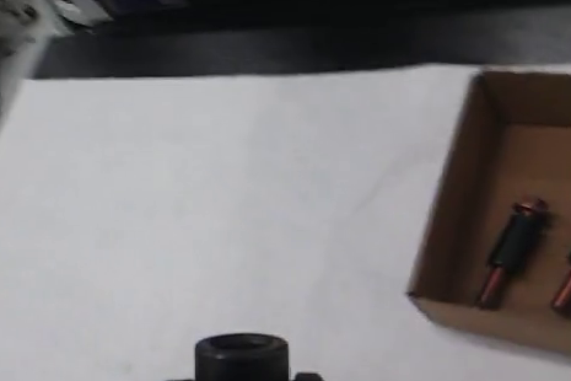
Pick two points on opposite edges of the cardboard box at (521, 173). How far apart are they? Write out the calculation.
Physical span ≈ 15.9 cm
Endpoints: (516, 342), (525, 74)
Apparent span = sqrt((525 - 516)^2 + (342 - 74)^2) = 268 px
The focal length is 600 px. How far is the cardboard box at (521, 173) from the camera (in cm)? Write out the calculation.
Distance = focal length * physical span / apparent span = 600 * 15.9 / 268 = 35.6 cm
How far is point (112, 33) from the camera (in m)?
0.707
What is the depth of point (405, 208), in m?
0.421
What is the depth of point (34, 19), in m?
2.330
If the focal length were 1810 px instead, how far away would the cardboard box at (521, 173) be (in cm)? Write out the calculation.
Distance = focal length * physical span / apparent span = 1810 * 15.9 / 268 = 107.4 cm
